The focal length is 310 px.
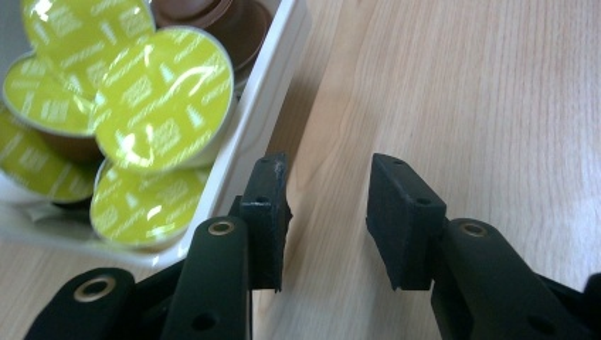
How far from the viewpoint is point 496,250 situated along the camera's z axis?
0.206 ft

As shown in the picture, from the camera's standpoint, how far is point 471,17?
0.151 metres

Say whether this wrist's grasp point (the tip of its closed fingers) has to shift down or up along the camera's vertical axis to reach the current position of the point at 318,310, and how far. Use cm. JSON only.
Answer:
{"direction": "down", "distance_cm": 5.1}

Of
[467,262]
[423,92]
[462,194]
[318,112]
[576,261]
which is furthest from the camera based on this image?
[318,112]

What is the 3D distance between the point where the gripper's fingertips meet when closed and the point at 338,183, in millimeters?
35

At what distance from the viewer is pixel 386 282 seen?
119 millimetres

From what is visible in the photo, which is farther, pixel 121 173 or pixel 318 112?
pixel 318 112

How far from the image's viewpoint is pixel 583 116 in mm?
111

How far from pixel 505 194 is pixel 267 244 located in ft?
0.300

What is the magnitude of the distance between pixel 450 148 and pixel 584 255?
56 mm

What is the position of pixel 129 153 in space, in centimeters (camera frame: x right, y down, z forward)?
(-6.0, -0.6, 10.8)

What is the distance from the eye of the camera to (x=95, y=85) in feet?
0.424

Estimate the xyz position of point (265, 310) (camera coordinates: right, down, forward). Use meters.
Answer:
(-0.016, 0.063, 0.137)

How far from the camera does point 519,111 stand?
123 millimetres

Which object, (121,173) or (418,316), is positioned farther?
(121,173)

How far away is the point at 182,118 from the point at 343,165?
3.06 inches

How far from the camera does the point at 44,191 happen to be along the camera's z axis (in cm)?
13.5

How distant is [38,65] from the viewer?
13.3 centimetres

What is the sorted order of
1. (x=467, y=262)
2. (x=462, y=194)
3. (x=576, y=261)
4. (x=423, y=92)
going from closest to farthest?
1. (x=467, y=262)
2. (x=576, y=261)
3. (x=462, y=194)
4. (x=423, y=92)

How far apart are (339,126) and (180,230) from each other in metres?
0.092

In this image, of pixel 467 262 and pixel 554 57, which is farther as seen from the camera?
pixel 554 57

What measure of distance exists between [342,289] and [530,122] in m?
0.099

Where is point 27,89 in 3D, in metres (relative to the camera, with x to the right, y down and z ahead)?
(-0.114, -0.034, 0.127)

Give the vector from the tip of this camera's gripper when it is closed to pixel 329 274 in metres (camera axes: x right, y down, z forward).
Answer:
(0.003, 0.037, 0.017)

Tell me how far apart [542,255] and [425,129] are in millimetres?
64

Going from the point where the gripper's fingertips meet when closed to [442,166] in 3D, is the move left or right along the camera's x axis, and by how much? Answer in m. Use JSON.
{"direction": "right", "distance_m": 0.050}

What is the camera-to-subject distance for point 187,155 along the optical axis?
0.103 metres
